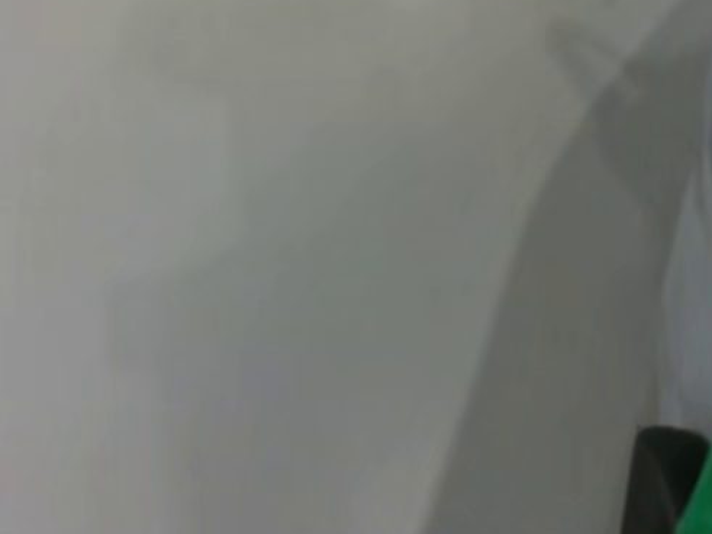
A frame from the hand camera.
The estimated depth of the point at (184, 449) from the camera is 25.9 cm.
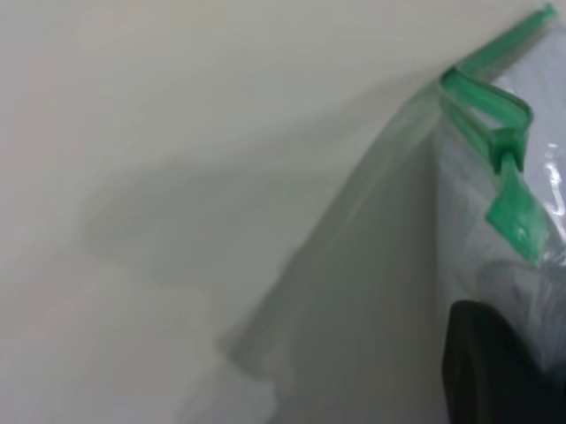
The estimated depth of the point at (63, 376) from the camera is 13.1 cm.
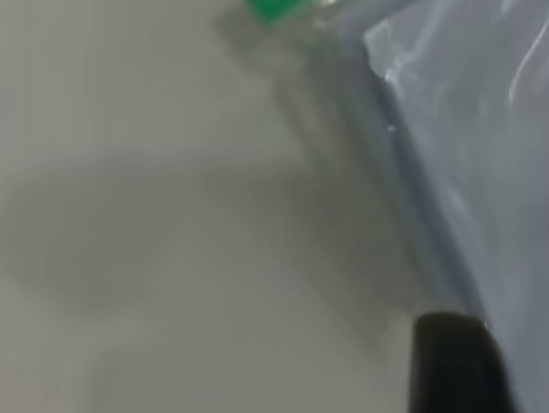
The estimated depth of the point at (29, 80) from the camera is 25.4 cm.
